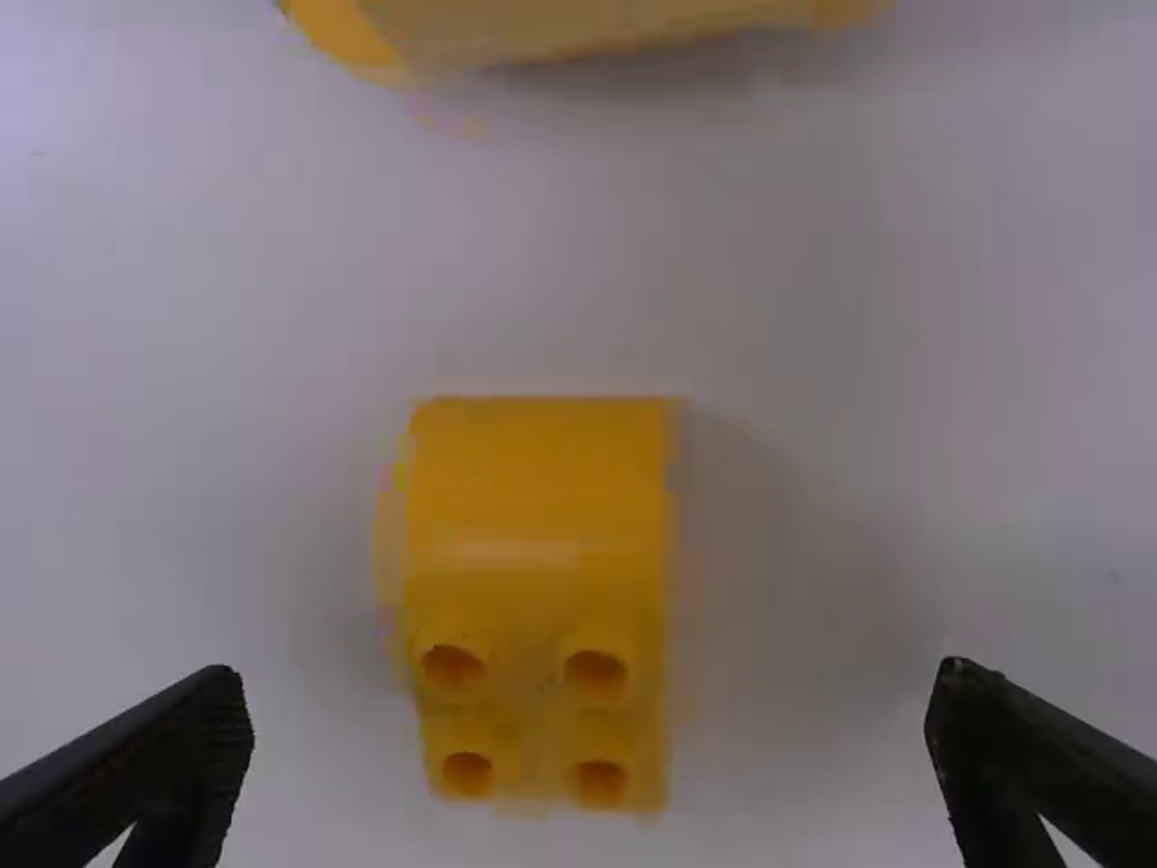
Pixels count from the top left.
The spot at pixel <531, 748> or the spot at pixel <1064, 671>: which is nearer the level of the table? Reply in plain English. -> It's the spot at pixel <1064, 671>.
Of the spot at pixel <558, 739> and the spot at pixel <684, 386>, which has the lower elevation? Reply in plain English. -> The spot at pixel <684, 386> is lower.
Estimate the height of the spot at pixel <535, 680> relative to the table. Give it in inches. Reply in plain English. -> Its height is 1 inch.
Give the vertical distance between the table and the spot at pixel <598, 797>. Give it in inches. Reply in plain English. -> Its height is 1 inch.
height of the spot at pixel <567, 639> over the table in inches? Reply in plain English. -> It's 1 inch up.
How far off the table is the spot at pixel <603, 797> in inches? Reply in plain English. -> It's 1 inch up.
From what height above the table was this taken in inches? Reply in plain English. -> It's 3 inches up.
